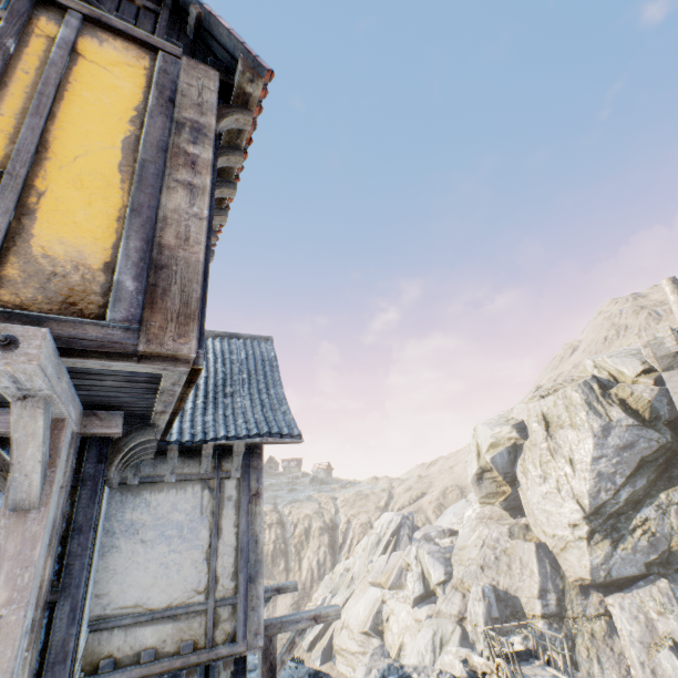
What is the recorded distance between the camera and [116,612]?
479 cm

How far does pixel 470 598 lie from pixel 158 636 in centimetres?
3053

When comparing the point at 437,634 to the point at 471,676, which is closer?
the point at 471,676

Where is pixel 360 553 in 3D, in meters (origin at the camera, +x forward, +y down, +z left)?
(42.56, 26.04, -2.60)

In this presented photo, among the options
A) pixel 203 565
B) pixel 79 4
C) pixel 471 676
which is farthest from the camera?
pixel 471 676

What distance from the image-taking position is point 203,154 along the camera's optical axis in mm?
3067

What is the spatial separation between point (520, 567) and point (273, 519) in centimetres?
3986

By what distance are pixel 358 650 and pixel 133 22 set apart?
4129 cm

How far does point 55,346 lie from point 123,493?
175 inches

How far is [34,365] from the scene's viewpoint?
170 centimetres

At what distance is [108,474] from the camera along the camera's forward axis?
11.4 feet

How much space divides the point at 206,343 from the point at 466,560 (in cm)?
3374

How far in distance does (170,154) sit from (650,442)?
33.0 metres

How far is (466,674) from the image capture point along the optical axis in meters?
11.5

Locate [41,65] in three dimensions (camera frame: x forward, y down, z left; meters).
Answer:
(2.66, -2.01, 2.20)

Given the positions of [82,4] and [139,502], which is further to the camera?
[139,502]

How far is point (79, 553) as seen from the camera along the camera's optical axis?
307 centimetres

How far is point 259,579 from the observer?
18.4 feet

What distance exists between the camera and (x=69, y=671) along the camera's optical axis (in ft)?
9.23

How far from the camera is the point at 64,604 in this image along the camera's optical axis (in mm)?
2911

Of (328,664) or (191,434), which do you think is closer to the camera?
(191,434)

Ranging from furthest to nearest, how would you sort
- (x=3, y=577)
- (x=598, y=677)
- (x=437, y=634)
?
1. (x=437, y=634)
2. (x=598, y=677)
3. (x=3, y=577)

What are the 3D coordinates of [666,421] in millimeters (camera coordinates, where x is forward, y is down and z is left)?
(24619, 5807, -22929)
